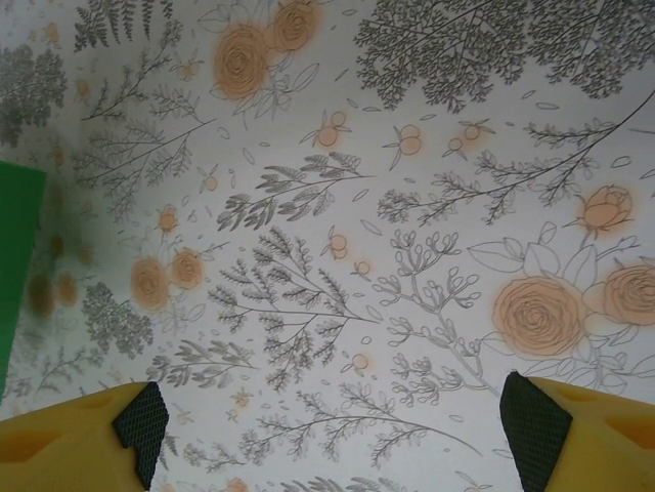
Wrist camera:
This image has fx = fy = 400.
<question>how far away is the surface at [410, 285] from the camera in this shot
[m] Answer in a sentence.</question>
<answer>The surface at [410, 285] has a depth from the camera of 0.213 meters.</answer>
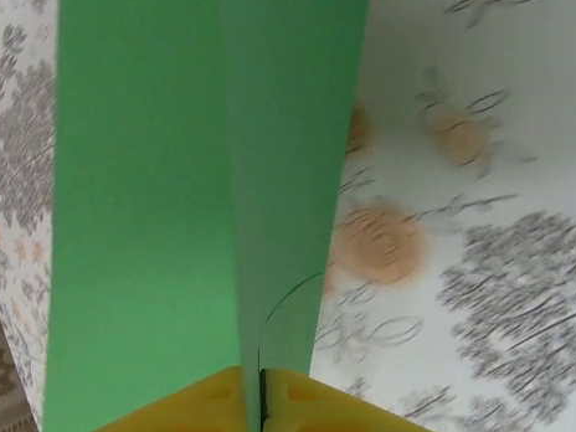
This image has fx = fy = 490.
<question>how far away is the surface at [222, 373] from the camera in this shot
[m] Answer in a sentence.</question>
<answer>The surface at [222, 373] has a depth from the camera of 0.087 meters.</answer>
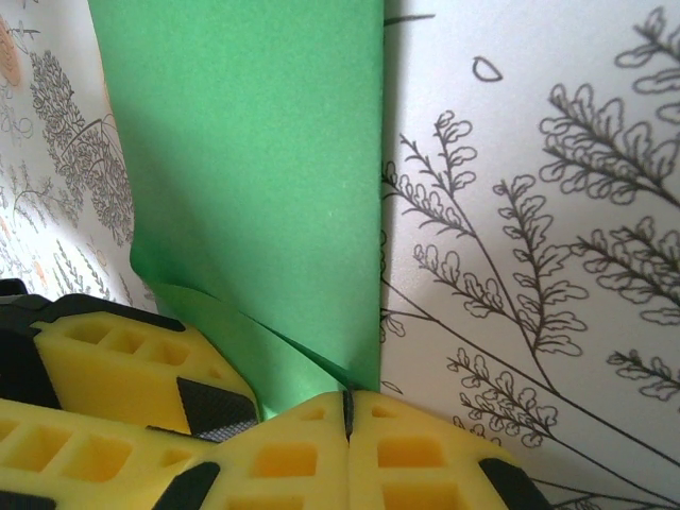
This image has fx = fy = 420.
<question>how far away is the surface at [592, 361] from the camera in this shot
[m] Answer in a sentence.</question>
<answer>The surface at [592, 361] has a depth from the camera of 0.057 meters.</answer>
